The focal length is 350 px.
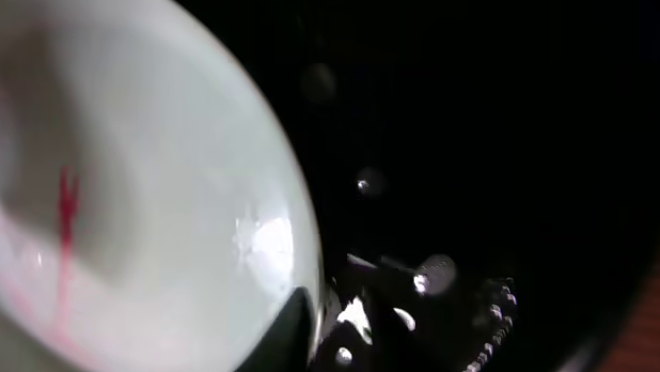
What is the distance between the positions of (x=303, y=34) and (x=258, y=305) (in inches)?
3.61

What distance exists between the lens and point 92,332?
0.497ft

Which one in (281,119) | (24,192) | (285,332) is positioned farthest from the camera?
(24,192)

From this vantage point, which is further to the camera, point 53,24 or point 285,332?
point 53,24

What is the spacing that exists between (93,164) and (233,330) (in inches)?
3.32

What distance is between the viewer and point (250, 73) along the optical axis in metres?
0.110

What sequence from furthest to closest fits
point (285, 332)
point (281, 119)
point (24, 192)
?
point (24, 192) > point (281, 119) > point (285, 332)

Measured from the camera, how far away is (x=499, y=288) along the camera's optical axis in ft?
0.351

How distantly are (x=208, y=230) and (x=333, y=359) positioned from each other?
0.208ft

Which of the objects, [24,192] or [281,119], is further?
[24,192]

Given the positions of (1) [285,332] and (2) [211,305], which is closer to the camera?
(1) [285,332]

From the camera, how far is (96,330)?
5.93 inches

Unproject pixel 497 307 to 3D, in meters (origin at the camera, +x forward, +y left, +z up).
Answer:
(0.108, -0.052, -0.038)

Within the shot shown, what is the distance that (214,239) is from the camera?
12.6cm

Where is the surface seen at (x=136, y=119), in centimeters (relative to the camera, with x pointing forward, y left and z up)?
(12.4, 7.0, 2.4)

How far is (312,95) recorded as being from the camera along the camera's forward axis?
0.351 feet

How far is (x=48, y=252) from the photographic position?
0.490ft

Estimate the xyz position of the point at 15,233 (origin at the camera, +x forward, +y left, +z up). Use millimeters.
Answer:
(151, 139, -21)

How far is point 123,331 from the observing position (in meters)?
0.146

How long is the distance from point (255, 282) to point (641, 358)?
0.124 m

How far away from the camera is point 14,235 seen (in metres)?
0.151

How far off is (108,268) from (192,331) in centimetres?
4.5

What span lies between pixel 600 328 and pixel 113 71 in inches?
7.13
